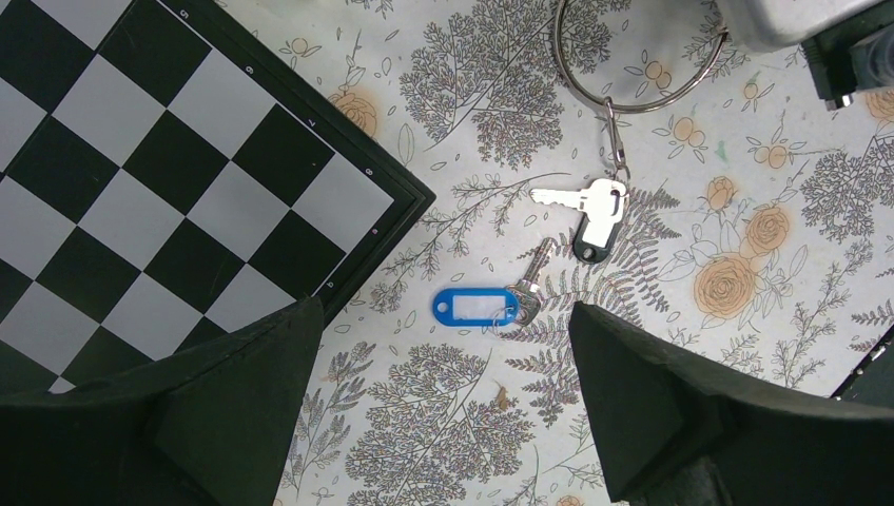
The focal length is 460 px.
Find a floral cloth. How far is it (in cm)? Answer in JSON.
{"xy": [746, 271], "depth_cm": 27.2}
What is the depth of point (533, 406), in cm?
27.8
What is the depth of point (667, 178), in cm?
25.6
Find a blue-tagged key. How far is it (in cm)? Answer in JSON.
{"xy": [464, 306], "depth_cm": 25.9}
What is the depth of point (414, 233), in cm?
25.0
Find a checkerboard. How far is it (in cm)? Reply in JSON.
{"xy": [202, 200], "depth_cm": 21.6}
